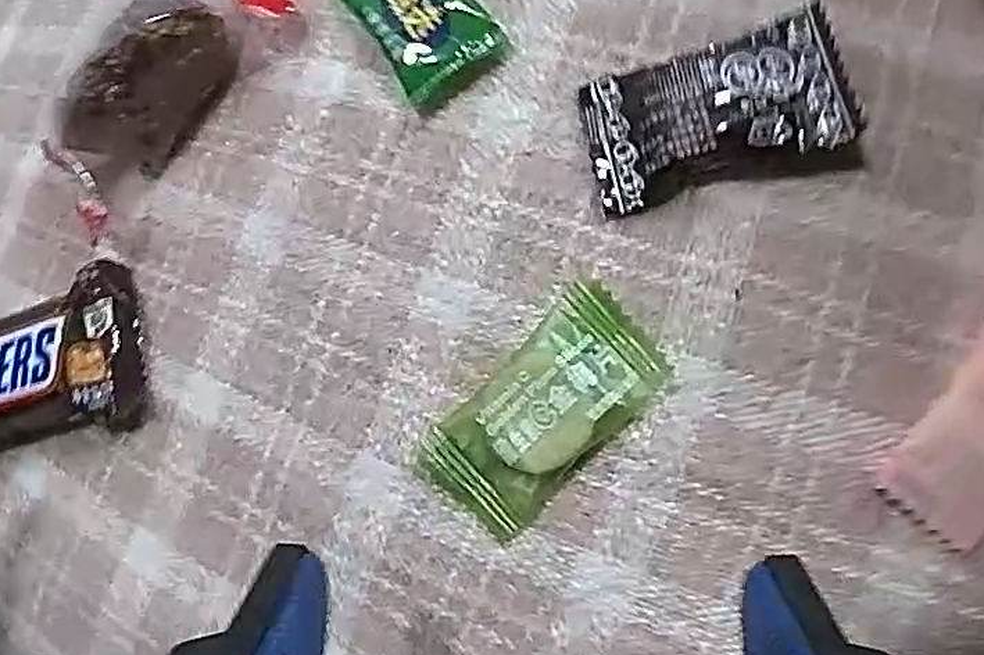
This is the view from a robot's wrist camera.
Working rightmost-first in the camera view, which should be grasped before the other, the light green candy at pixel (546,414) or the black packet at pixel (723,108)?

the black packet

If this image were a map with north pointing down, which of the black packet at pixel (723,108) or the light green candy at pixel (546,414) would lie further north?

the light green candy

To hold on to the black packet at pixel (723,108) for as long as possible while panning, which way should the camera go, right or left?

right

